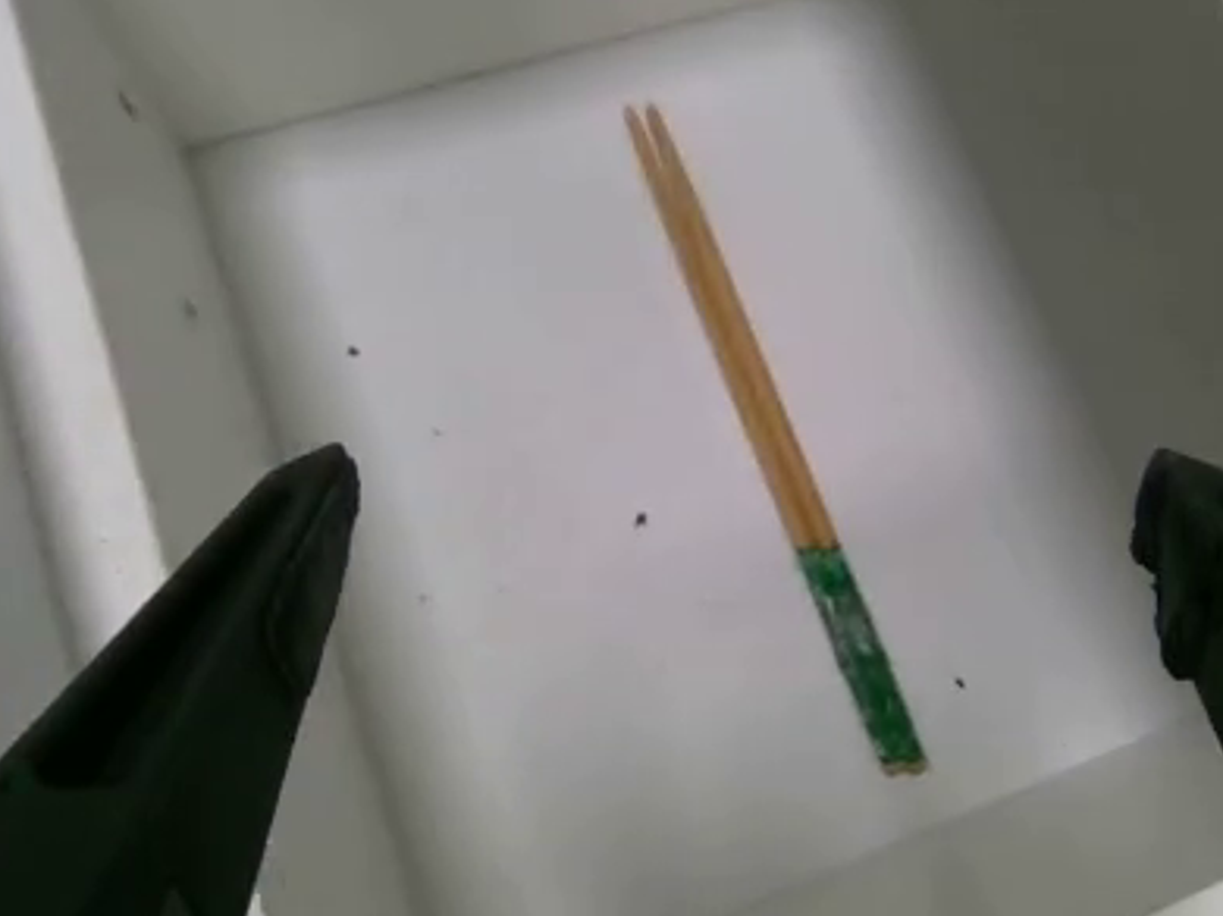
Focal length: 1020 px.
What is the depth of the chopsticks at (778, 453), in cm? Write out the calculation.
Real size ≈ 24.4 cm
Opposite edges: (638, 107), (908, 773)
Apparent size = √((908 − 638)² + (773 − 107)²) = 719 px
Distance = focal length × real size / apparent size = 1020 × 24.4 / 719 = 34.6 cm
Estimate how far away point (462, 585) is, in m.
0.318
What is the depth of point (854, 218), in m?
0.359
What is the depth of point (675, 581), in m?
0.324
